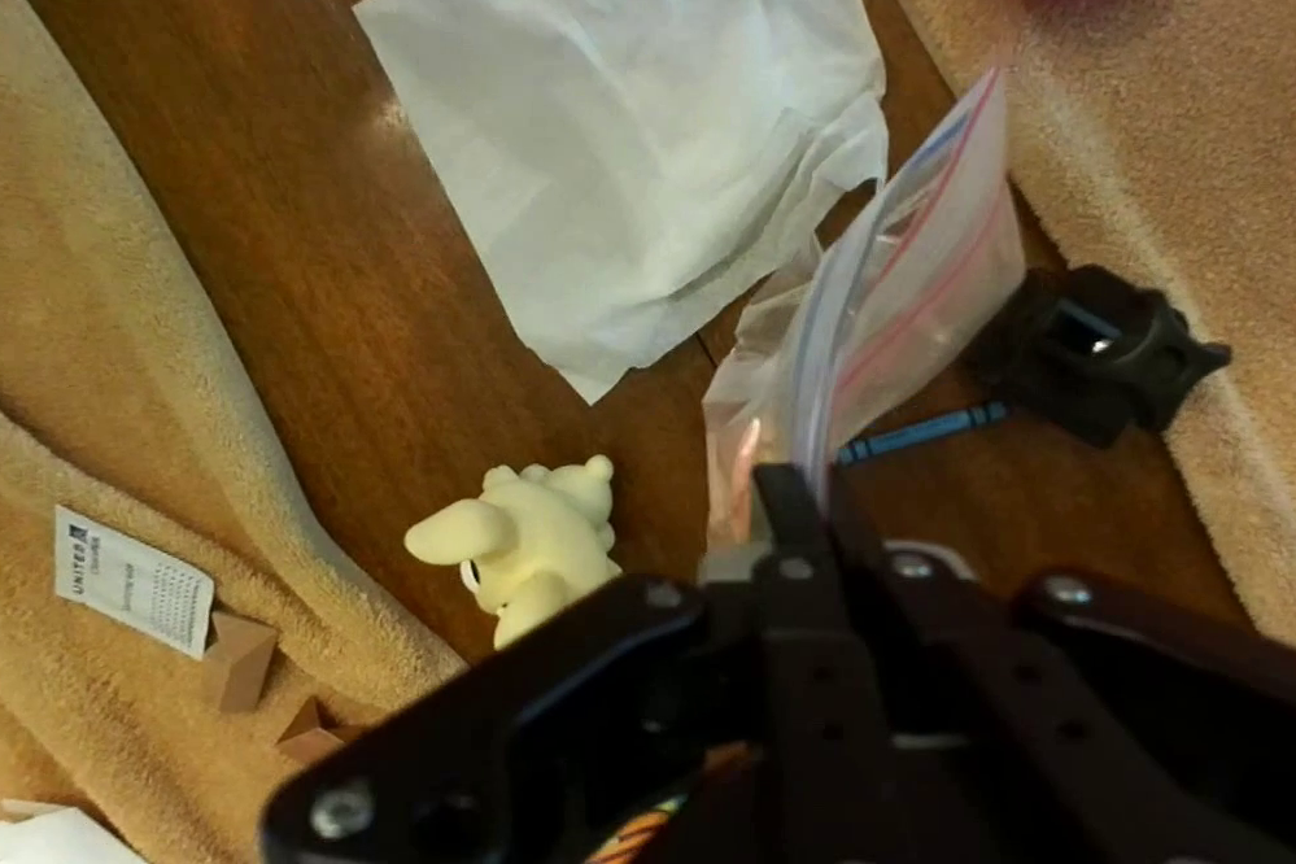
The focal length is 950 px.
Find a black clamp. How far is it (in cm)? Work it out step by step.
Pixel: (1085, 353)
Edge pixels: (1048, 418), (1151, 289)
Apparent span = √((1151 − 1048)² + (418 − 289)²) = 165 px
Real span ≈ 5.6 cm
Distance from the camera = focal length × real span ÷ apparent span = 950 × 5.6 ÷ 165 = 32.2 cm
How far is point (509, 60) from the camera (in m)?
0.402
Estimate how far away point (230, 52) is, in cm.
42.7
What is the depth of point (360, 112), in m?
0.422
